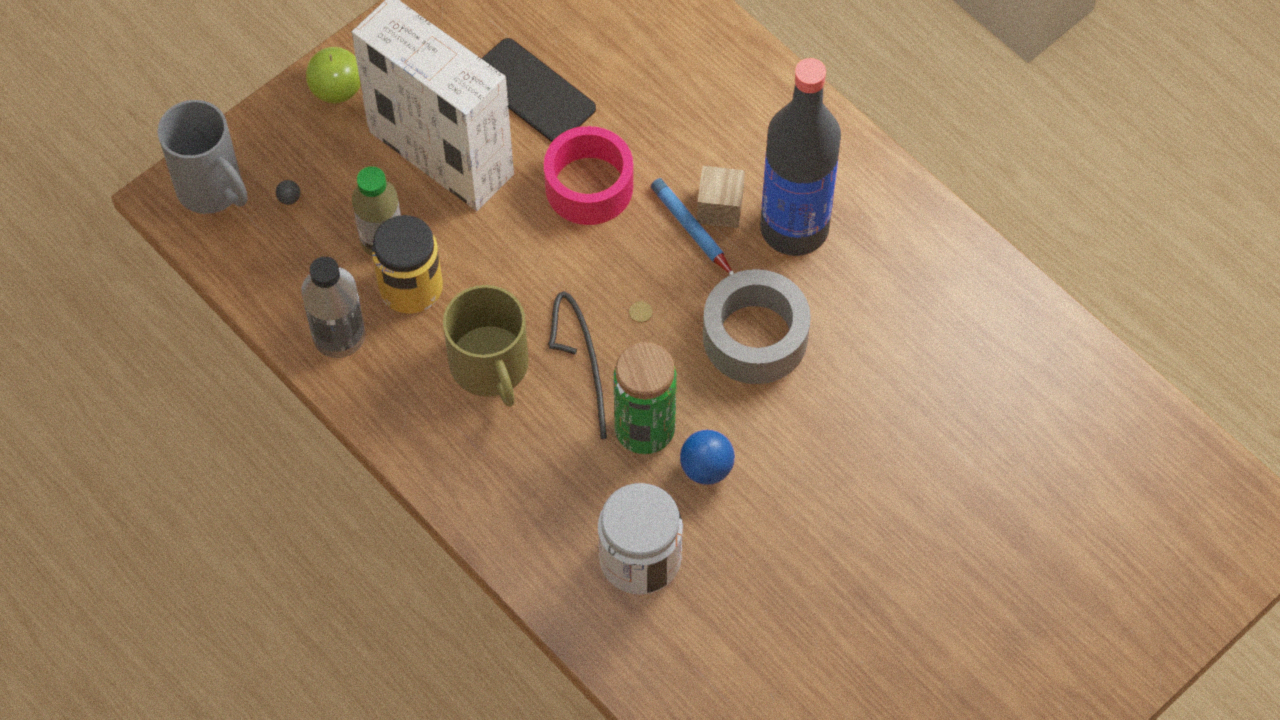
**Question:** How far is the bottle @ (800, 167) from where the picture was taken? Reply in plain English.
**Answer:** About 2.62 m from the camera.

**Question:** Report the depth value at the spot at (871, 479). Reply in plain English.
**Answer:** Approximately 2.66 m.

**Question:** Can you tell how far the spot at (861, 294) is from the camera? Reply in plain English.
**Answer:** I'd estimate 2.76 m.

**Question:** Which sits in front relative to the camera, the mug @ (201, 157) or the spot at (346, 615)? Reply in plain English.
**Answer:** Going with the mug @ (201, 157).

